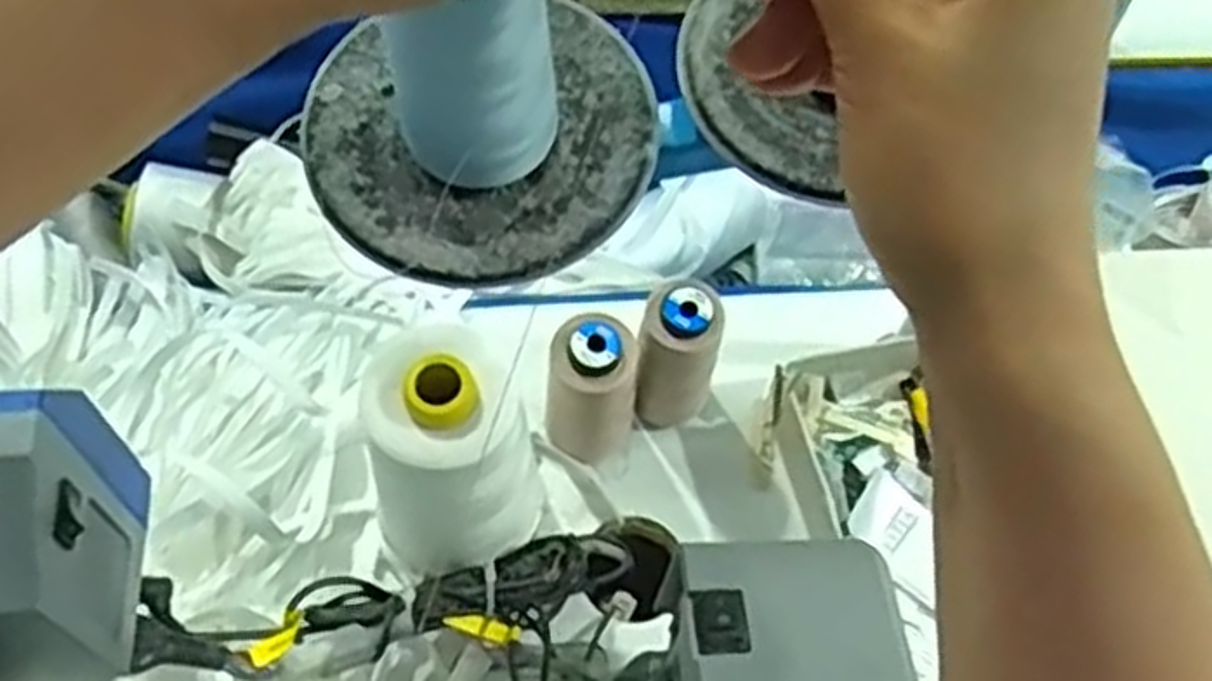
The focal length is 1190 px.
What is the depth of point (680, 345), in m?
0.651
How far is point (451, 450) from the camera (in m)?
0.562
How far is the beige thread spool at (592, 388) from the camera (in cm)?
65.7
